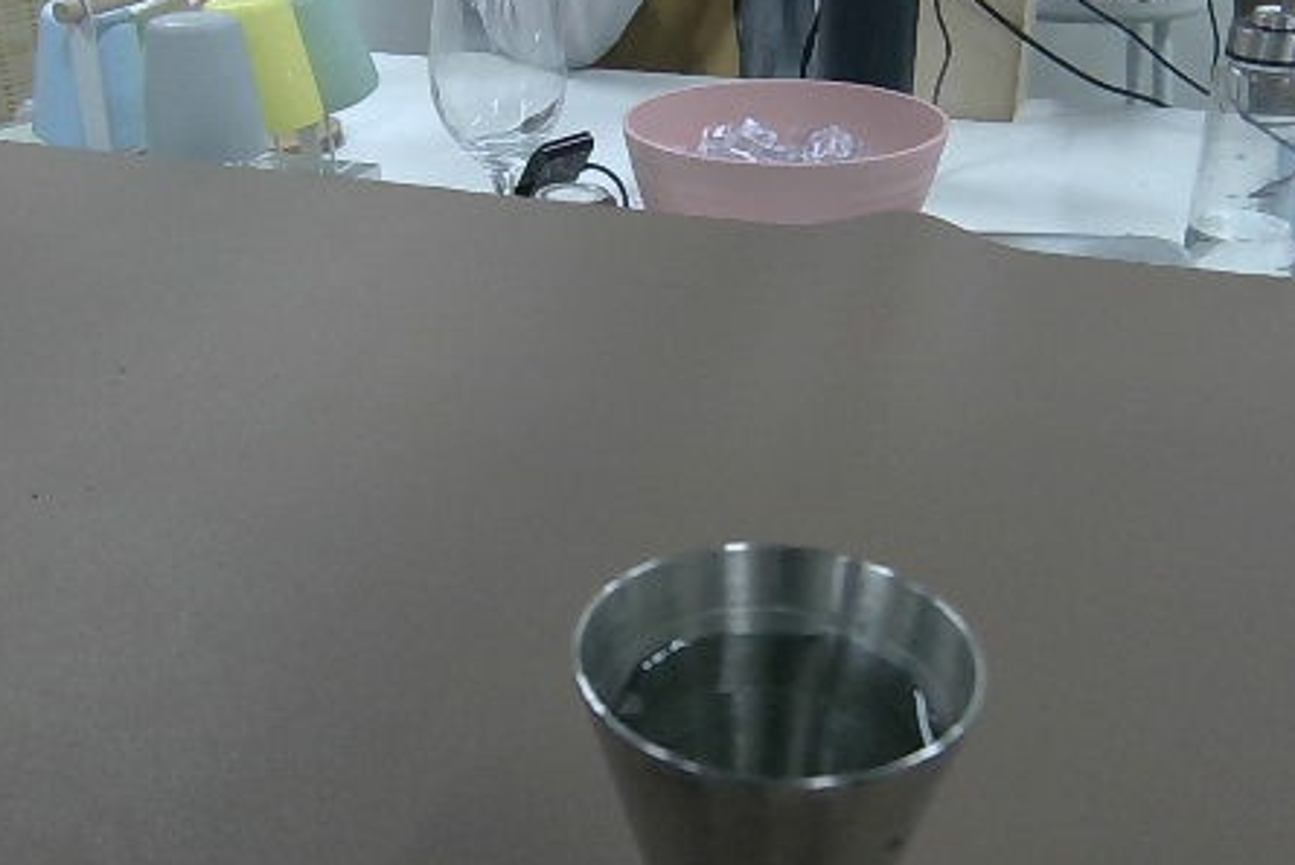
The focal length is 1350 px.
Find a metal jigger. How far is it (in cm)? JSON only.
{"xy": [775, 808], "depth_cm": 13.7}
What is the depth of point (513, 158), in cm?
75.4
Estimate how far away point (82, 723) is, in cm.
32.4
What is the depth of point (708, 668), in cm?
17.8
